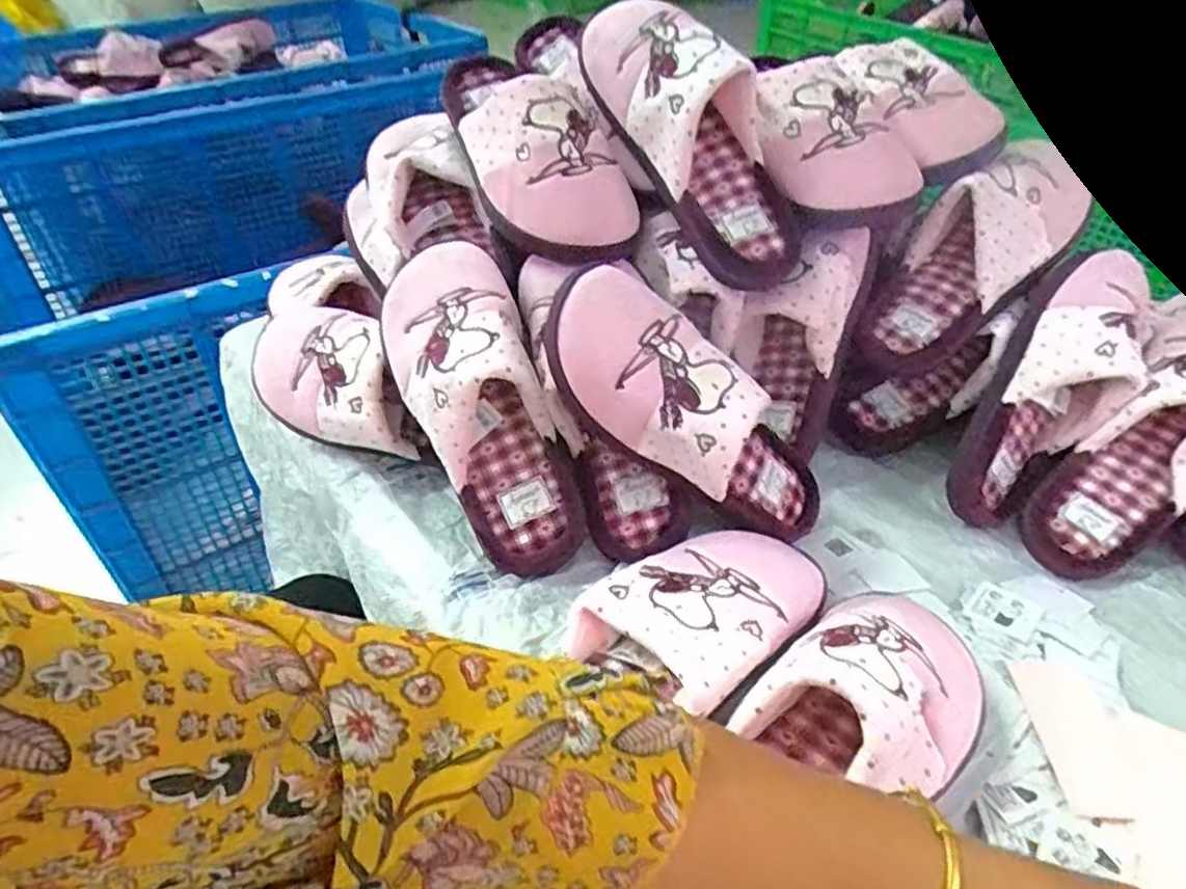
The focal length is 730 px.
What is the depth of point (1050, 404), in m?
0.515
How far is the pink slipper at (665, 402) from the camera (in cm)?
49.3
